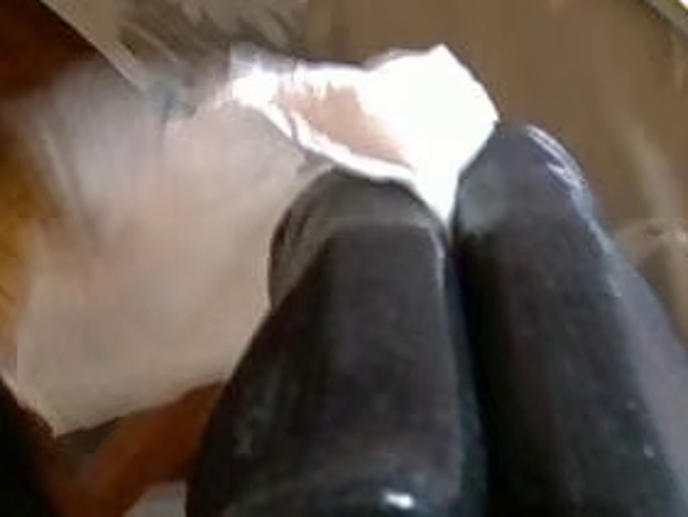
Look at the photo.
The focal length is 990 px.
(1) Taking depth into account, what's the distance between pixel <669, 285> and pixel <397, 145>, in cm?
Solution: The distance is about 20.0 cm.
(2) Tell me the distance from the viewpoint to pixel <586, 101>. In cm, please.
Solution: The depth is 25.3 cm.
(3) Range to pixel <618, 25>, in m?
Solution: Estimated at 0.247 m.
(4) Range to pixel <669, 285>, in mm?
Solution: Estimated at 261 mm.
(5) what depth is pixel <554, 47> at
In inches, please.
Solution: Somewhere near 9.9 in.
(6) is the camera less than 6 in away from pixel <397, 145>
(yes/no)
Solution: yes
